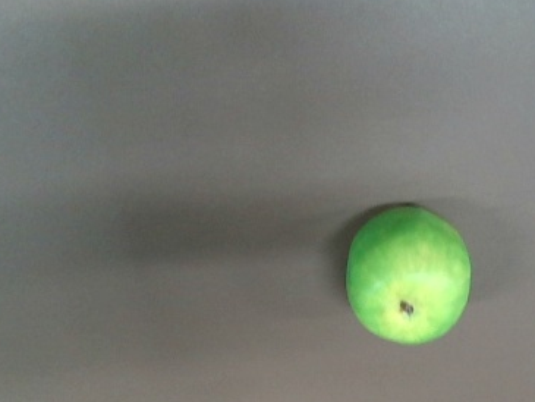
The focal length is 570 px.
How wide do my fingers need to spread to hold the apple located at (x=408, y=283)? roughly 7.4 centimetres
